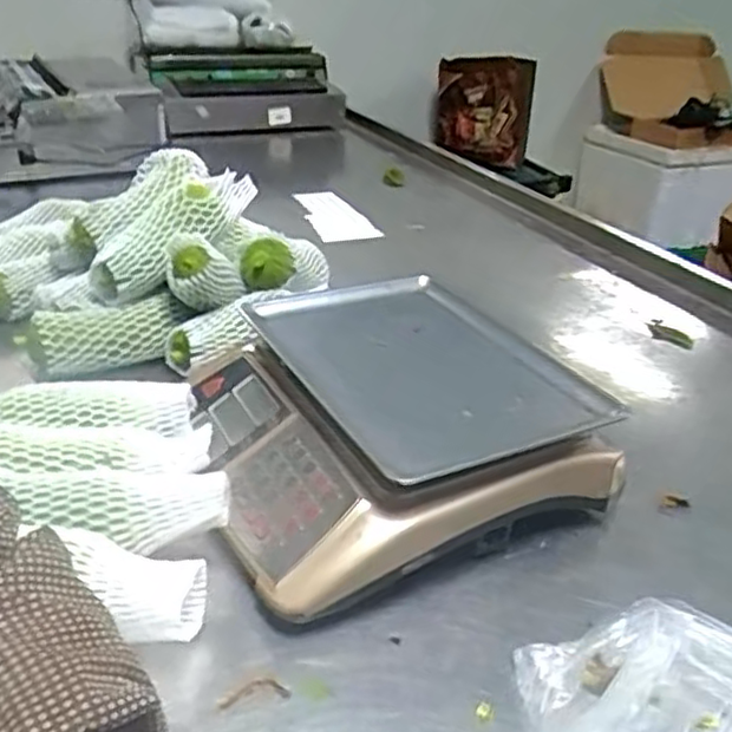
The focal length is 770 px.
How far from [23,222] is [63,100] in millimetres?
399

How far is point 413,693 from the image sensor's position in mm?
547

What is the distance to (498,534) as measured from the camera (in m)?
0.65

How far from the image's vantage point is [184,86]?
65.38 inches

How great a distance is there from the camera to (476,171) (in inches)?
58.84

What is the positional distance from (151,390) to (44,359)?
7.70 inches

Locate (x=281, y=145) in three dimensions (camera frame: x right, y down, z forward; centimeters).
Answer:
(-19.9, -51.8, 181.8)

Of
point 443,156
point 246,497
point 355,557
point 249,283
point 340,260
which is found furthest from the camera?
point 443,156

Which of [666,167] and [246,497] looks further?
[666,167]

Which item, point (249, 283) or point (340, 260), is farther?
point (340, 260)

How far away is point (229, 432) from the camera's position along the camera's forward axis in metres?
0.72

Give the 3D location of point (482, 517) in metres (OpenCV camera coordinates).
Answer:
(0.094, 0.123, 0.627)

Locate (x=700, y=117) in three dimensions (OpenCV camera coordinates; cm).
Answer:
(94.5, -70.2, 218.3)

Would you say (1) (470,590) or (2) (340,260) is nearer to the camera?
(1) (470,590)

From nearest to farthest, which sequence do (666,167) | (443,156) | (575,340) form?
(575,340) → (443,156) → (666,167)

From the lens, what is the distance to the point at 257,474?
678 mm

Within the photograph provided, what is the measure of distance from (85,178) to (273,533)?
1.04 meters

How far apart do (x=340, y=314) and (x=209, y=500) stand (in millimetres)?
298

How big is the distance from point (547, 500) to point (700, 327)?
1.607 feet

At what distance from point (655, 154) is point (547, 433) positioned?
1661 millimetres

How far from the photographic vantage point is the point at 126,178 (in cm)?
139.2

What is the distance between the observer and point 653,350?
1007 millimetres

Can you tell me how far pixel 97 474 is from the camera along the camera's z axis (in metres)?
0.65
